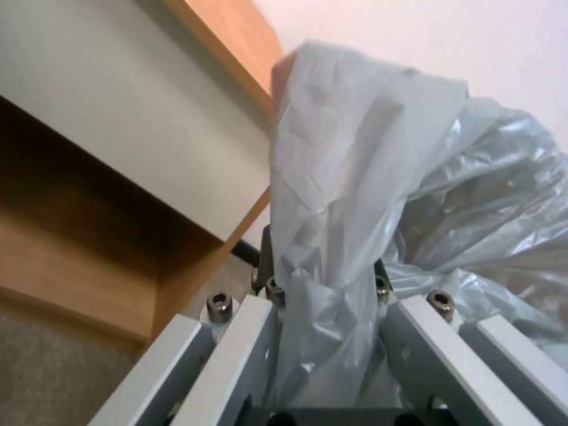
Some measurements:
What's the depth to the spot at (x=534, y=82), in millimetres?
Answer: 754 mm.
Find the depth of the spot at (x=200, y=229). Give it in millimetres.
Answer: 498 mm.
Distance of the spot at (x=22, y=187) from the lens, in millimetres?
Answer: 458 mm.
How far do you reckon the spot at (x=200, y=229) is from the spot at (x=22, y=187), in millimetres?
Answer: 283 mm.
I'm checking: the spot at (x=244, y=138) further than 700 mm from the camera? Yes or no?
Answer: No.
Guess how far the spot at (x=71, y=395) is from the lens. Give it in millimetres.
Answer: 433 mm.
